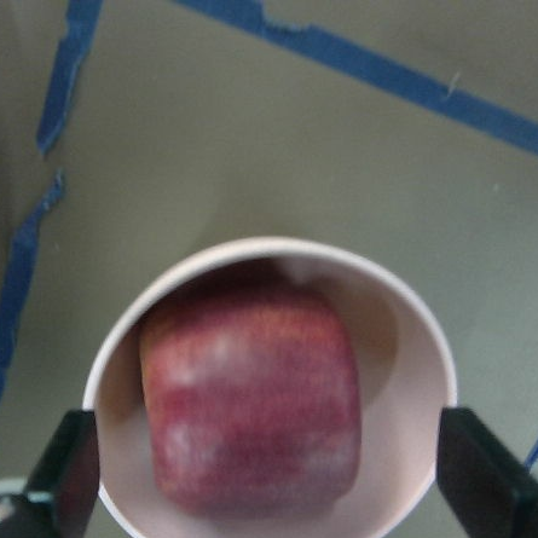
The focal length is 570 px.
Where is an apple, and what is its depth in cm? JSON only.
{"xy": [248, 369], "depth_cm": 16.0}
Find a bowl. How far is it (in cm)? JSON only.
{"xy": [399, 341], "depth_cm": 19.3}
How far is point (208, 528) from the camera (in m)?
0.20
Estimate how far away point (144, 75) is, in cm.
18.8
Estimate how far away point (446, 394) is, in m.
0.18
